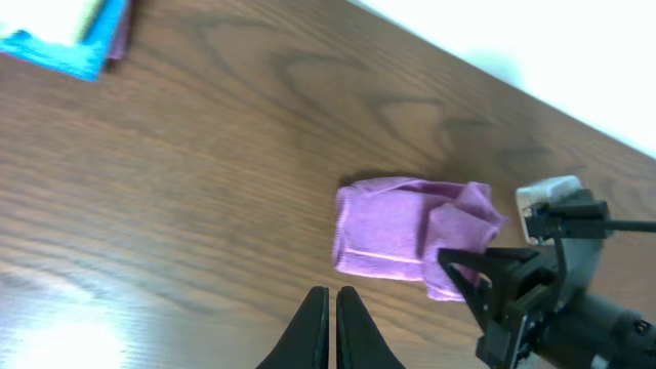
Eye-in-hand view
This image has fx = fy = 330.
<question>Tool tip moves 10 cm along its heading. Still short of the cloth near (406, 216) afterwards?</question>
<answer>yes</answer>
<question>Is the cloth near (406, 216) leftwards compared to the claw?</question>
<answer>no</answer>
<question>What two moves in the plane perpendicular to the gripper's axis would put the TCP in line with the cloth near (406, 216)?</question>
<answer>right by 8.1 cm / down by 11.4 cm</answer>
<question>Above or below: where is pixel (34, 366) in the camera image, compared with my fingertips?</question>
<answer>below</answer>
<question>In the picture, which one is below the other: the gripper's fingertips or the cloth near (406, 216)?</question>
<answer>the gripper's fingertips</answer>
